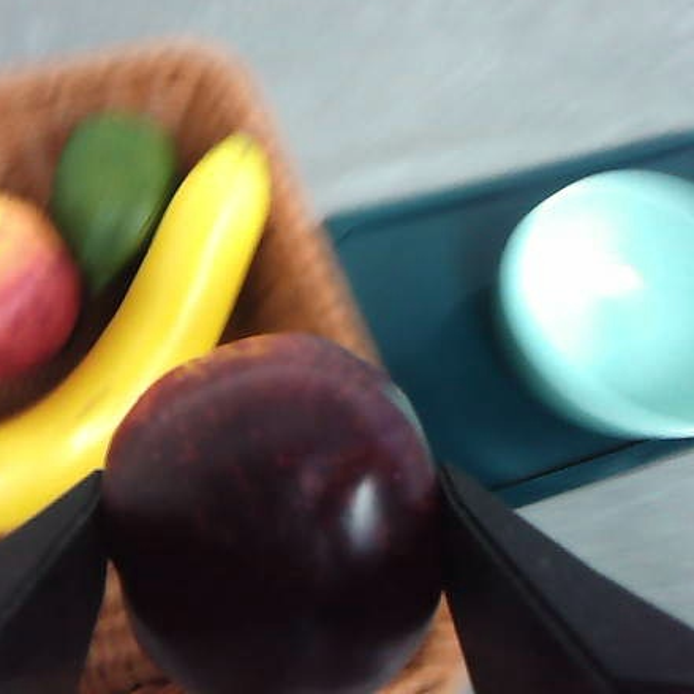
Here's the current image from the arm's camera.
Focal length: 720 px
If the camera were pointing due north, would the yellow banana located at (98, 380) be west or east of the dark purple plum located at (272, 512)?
west

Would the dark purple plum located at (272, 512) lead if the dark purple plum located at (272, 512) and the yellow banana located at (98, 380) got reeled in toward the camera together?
yes

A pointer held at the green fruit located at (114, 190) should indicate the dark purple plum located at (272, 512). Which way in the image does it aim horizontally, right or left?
right

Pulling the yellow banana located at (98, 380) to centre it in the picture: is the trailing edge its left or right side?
left

